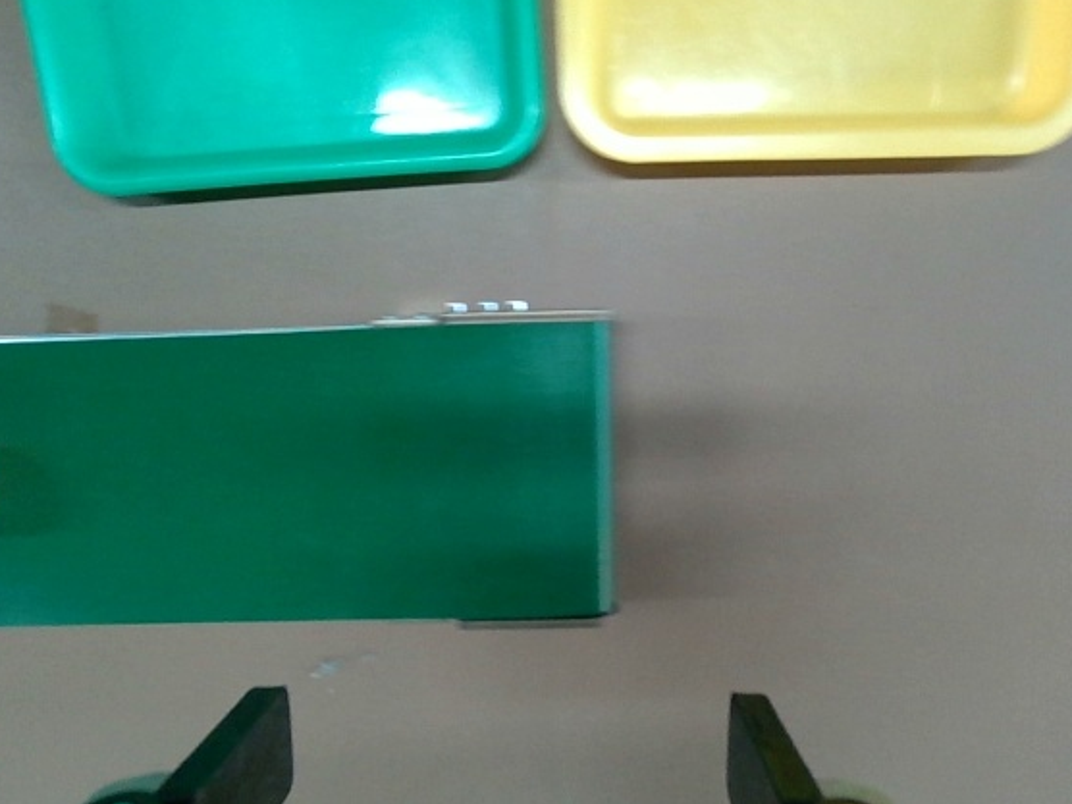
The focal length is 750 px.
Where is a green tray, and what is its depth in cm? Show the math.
Pixel: (186, 81)
Edges: (41, 84), (540, 84)
Size in the image = 540 - 41 = 499 px
Actual size ~ 25.1 cm
Depth = focal length * actual size / size in the image = 750 * 25.1 / 499 = 37.7 cm
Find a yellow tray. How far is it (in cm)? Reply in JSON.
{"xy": [683, 66], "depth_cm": 38.7}
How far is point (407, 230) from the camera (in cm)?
40.7
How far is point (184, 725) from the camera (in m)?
0.479
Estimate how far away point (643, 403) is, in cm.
42.7
